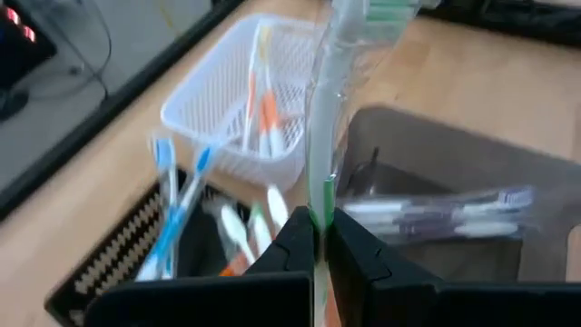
Who is nearer to the camera, the spot at <127, 272> or the spot at <236, 144>? Tell me briefly.
The spot at <127, 272>.
Compute the depth of the spot at <267, 24> in camera coordinates. Answer in a sentence.
Its depth is about 36.8 cm.
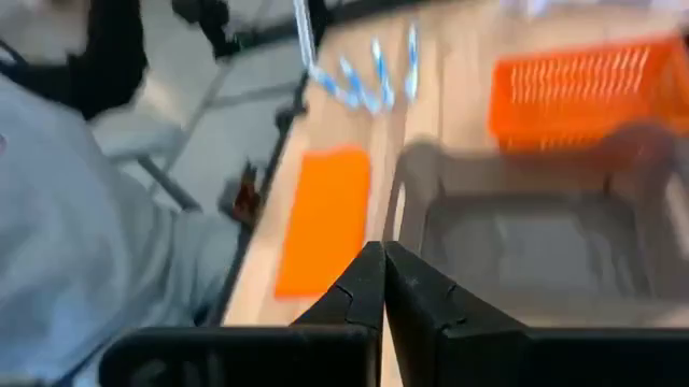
Who is nearer to the camera, the spot at <305, 111> or the spot at <457, 276>? Tell me briefly.
The spot at <457, 276>.
Compute the depth of the spot at <440, 259> in camera coordinates. Answer in a sentence.
Its depth is about 32.7 cm.
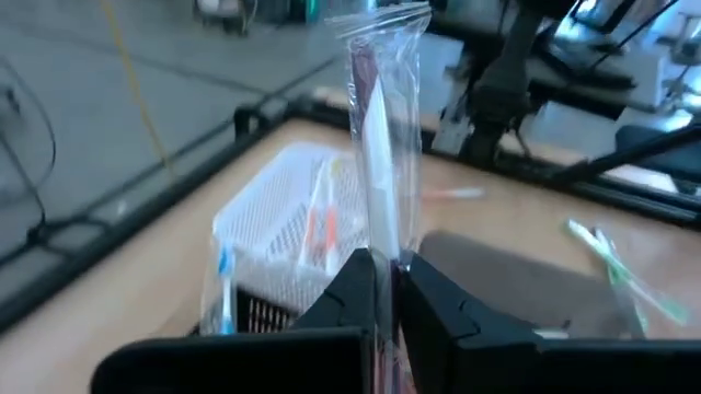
Who is nearer to the camera, the spot at <15, 241> or the spot at <563, 47>? Tell me briefly.
The spot at <563, 47>.
Compute the depth of the spot at <319, 322> in camera coordinates. Answer in a sentence.
Its depth is about 6.4 cm.
